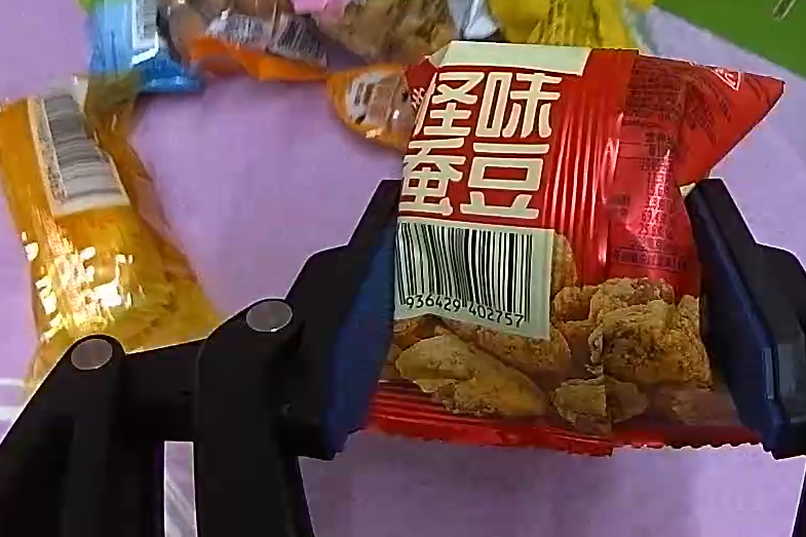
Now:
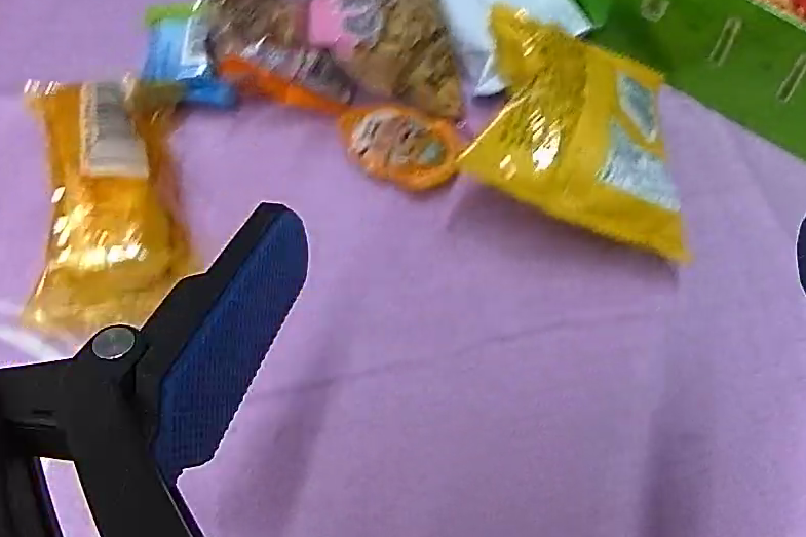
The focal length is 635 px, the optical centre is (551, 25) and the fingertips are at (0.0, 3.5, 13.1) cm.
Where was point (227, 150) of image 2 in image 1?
[200, 142]
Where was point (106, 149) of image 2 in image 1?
[74, 179]
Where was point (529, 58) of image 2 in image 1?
out of view
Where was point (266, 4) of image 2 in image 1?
out of view
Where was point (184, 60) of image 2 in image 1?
[135, 44]
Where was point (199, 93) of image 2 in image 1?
[157, 82]
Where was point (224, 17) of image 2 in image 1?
out of view
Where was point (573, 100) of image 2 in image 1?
[592, 39]
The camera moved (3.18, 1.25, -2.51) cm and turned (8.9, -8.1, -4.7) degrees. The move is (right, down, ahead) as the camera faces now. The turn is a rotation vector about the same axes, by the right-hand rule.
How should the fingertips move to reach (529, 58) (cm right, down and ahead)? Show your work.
Same point in image 1: out of view, so can't triangulate
Depth by eye ≈ 23.5 cm
Right of the camera = (x − centre x) × depth / focal length = (529 − 551) × 23.5 / 635 = -0.8 cm
Down from the camera = (y − centre y) × depth / focal length = (58 − 25) × 23.5 / 635 = 1.2 cm
Offset = (right, down, depth) − fingertips = (-0.8, 1.2, 23.5) − (0.0, 3.5, 13.1) = (-0.8, -2.3, 10.4) cm
Would closing now pinch that exact spot? no
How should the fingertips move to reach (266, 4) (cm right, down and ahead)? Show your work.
Same point in image 1: out of view, so can't triangulate
Depth by eye ≈ 24.0 cm
Right of the camera ≈ -11.6 cm
Down from the camera ≈ -0.9 cm
Offset = (right, down, depth) − fingertips = (-11.6, -0.9, 24.0) − (0.0, 3.5, 13.1) = (-11.6, -4.4, 10.9) cm
Would closing now pinch that exact spot? no
